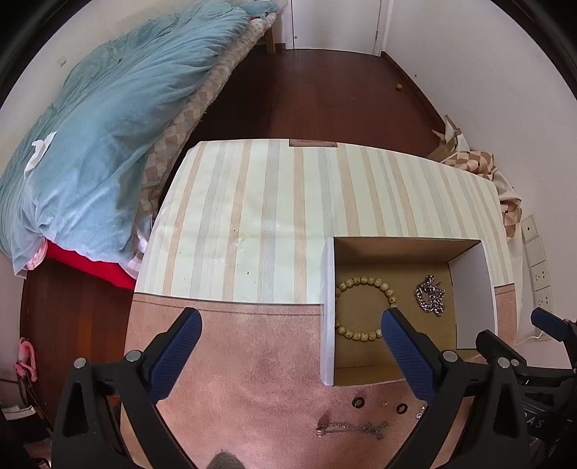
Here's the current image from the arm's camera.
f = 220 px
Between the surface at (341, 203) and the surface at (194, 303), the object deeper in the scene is the surface at (341, 203).
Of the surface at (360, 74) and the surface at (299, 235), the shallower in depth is the surface at (299, 235).
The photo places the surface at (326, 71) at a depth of 50.0 inches.
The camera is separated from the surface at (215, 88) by 19.1 inches.
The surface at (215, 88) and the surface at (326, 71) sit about 49.5 inches from each other.
